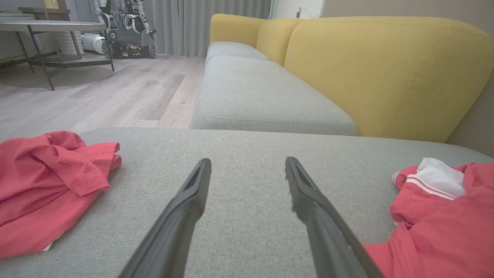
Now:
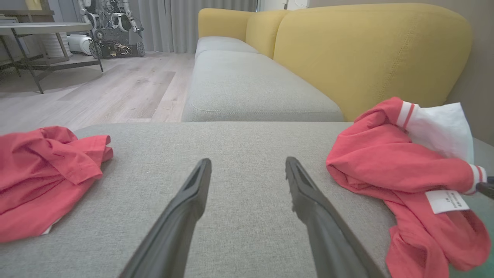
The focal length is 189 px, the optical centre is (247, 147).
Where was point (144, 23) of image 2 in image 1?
[156, 26]
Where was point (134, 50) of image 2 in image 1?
[146, 52]
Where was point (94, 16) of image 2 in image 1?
[108, 16]
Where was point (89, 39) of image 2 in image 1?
[102, 39]
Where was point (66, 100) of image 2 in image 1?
[76, 98]
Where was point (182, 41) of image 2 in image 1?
[193, 45]
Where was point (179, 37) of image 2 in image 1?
[190, 41]
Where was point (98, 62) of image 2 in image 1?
[110, 62]
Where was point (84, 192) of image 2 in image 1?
[89, 204]
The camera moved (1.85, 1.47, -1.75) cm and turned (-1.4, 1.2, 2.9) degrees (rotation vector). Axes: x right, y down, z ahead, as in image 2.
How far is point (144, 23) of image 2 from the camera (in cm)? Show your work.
In image 1: (156, 26)
Lens distortion: small
Corrected for the turn = (156, 26) rotated by (1.4, -1.2, -2.9) degrees = (143, 23)
Shift in x = 143 − 144 = -1 px, too small to triangulate
Depth by eye ≈ 299.4 cm
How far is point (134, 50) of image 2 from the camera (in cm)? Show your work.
In image 1: (146, 52)
Lens distortion: small
Corrected for the turn = (146, 52) rotated by (1.4, -1.2, -2.9) degrees = (135, 50)
Shift in x = 135 − 134 = 1 px, too small to triangulate
Depth by eye ≈ 269.5 cm
